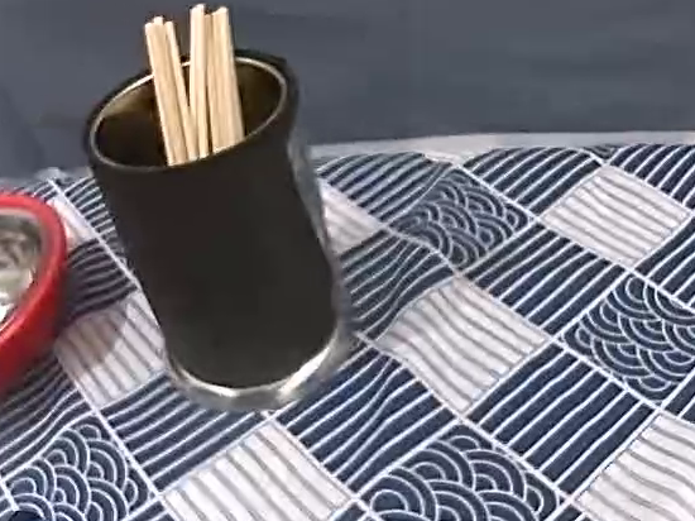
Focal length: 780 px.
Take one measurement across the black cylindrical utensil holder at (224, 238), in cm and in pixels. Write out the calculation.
Physical span: about 9.9 cm
Edges: (127, 260), (320, 214)
Span in the image = sqrt((320 - 127)^2 + (260 - 214)^2) = 198 px
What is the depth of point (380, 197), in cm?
54.0
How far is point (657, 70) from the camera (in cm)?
50.0
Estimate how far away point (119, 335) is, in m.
0.481
